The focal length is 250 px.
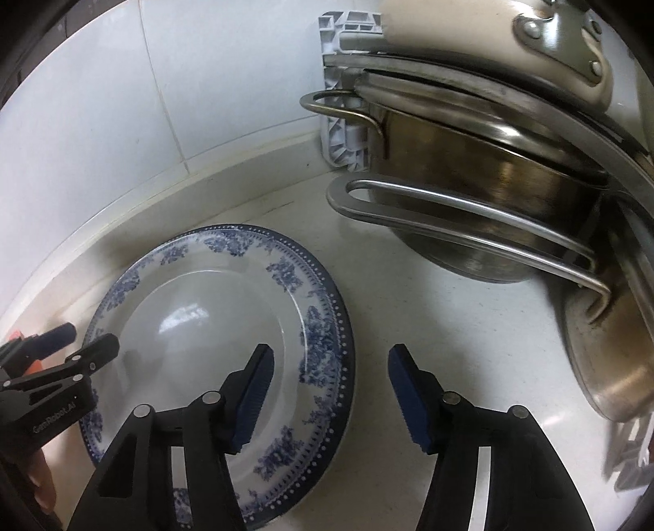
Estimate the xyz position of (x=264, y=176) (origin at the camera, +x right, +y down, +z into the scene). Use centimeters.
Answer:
(-6.1, -9.6, 21.2)

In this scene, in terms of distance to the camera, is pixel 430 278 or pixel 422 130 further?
pixel 430 278

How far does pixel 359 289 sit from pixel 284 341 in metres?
0.055

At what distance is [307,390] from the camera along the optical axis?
109mm

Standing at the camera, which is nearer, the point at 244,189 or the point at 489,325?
the point at 489,325

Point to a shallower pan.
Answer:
[613,347]

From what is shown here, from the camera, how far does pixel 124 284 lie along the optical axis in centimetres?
15.8

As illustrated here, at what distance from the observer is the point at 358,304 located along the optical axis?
147 mm

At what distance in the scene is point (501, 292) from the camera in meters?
0.142

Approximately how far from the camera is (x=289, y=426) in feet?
0.329

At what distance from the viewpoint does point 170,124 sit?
143 mm

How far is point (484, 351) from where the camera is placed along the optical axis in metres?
0.121

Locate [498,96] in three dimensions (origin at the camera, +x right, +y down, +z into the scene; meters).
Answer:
(0.064, -0.071, 0.060)

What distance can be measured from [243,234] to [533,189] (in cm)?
18.3

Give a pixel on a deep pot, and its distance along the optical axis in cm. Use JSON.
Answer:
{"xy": [470, 171], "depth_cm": 9.8}

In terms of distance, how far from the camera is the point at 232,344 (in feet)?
0.446

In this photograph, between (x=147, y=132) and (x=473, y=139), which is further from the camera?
(x=147, y=132)

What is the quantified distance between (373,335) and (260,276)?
0.260ft

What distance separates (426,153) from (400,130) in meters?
0.019
